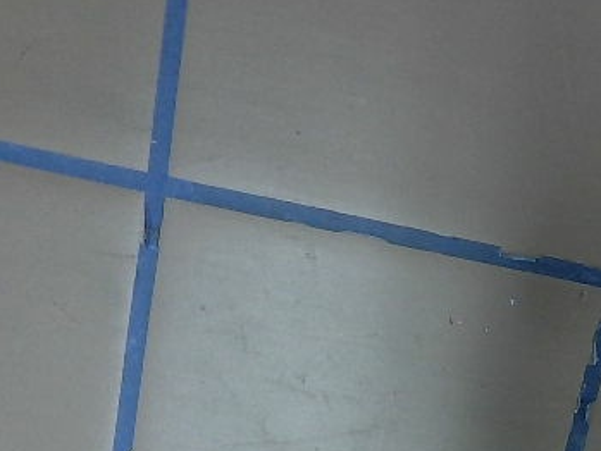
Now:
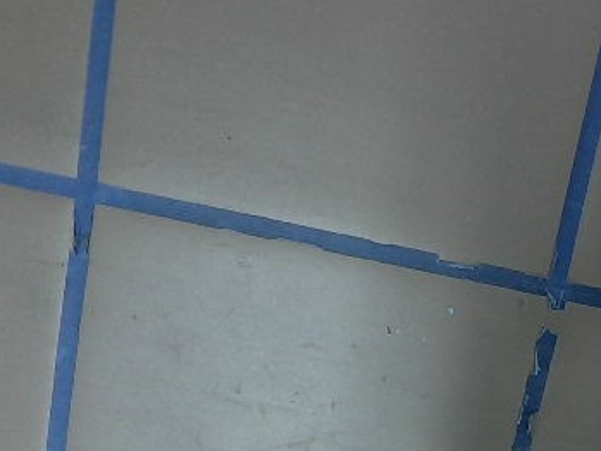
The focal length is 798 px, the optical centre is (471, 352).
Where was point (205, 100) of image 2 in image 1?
[274, 95]
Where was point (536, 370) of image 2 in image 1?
[594, 361]
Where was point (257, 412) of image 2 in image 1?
[321, 400]
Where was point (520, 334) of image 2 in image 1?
[579, 325]
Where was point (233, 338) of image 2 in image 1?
[298, 328]
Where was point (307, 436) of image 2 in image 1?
[369, 424]
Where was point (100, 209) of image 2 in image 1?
[170, 202]
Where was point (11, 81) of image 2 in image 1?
[84, 76]
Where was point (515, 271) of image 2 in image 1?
[576, 263]
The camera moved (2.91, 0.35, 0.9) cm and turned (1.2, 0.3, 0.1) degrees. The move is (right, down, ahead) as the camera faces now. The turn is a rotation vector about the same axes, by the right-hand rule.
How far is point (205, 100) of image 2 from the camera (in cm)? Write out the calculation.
Match in image 1: (274, 95)
Lens distortion: small
Without the rotation = (274, 95) rotated by (-1.2, -0.3, -0.1) degrees = (270, 113)
Parallax in x = 270 - 205 = 65 px
Pixels from centre = 270 - 471 = -201 px
Depth = (focal length · move right - pixels from centre · move ahead) / parallax = (798 · 2.91 - (-201) · 0.9) / 65 = (2322.18 - (-180.9)) / 65 = 2503.08 / 65 = 38.5 cm
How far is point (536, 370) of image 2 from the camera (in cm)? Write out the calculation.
Match in image 1: (594, 361)
Lens distortion: small
Without the rotation = (594, 361) rotated by (-1.2, -0.3, -0.1) degrees = (590, 377)
Parallax in x = 590 - 536 = 54 px
Pixels from centre = 590 - 471 = 119 px
Depth = (focal length · move right - pixels from centre · move ahead) / parallax = (798 · 2.91 - 119 · 0.9) / 54 = (2322.18 - 107.1) / 54 = 2215.08 / 54 = 41.0 cm
